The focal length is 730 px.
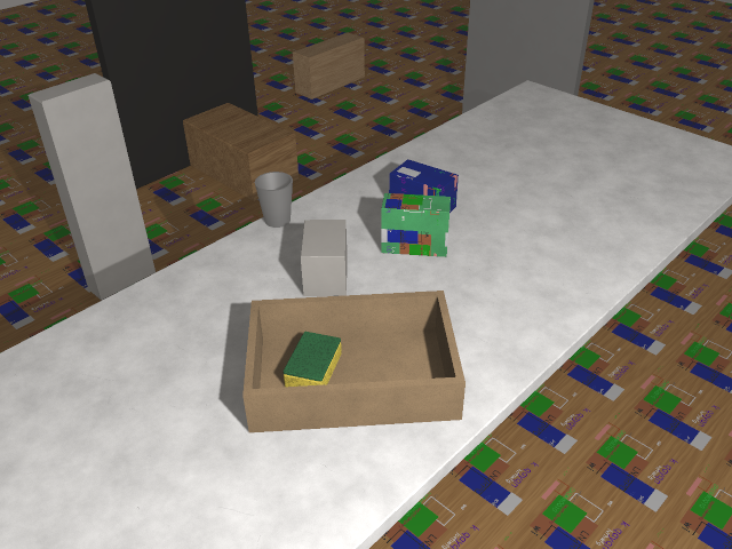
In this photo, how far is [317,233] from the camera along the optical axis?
1.262 meters

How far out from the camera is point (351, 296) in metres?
1.141

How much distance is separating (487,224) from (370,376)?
0.473 metres

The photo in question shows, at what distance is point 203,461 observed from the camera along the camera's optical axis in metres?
0.987

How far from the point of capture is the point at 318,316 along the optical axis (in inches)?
45.30

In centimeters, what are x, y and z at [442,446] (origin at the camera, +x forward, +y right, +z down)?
(100.1, 10.4, 23.5)

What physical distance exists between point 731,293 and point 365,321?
5.736ft

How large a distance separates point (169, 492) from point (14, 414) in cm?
28.7

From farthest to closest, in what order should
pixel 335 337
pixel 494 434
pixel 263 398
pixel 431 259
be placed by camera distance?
1. pixel 494 434
2. pixel 431 259
3. pixel 335 337
4. pixel 263 398

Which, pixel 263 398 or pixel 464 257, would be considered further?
pixel 464 257

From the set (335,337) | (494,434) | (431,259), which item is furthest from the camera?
(494,434)

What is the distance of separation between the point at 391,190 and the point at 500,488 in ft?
2.761

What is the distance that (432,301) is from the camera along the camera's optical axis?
45.19 inches

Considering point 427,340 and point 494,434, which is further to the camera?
point 494,434

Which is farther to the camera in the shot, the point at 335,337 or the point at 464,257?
the point at 464,257

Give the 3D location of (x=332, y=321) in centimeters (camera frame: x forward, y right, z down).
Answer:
(116.0, -5.3, 7.5)

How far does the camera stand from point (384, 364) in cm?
112.4

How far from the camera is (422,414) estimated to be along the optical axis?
3.365 feet

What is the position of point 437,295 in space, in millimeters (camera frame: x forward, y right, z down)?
(1141, 111, 33)

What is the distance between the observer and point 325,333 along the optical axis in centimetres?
117.4

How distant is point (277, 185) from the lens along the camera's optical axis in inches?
56.58

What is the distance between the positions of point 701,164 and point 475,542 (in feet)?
3.281

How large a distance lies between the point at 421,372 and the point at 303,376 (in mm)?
181
